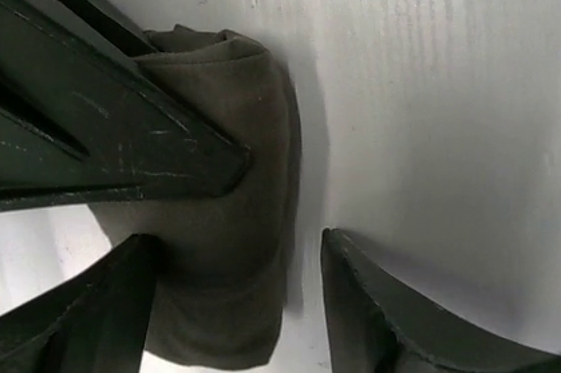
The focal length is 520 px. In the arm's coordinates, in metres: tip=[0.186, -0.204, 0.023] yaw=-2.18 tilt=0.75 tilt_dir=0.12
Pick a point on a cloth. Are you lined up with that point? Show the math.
Cloth: at (221, 285)
Going straight down, the gripper lands at: (241, 236)
Error right in the picture ~ 0.005 m, after correcting for the viewing angle (in raw pixels, the point is left of the landing spot)
Error up in the picture ~ -0.007 m
Picture right, in the arm's axes = (cos(yaw), sin(yaw)) = (cos(-2.18), sin(-2.18)) = (-0.572, -0.820)
Picture up, in the arm's axes = (-sin(yaw), cos(yaw)) = (0.820, -0.572)
Move = error right * picture right + error up * picture up = 0.005 * (-0.572, -0.820) + (-0.007) * (0.820, -0.572) = (-0.009, 0.000) m
Goal = tip + move = (0.186, -0.204) + (-0.009, 0.000) = (0.177, -0.204) m
Length of the move = sqrt((-0.009)**2 + 0.000**2) = 0.009 m
Lined up (within 0.02 m)? 0.009 < 0.02, so yes
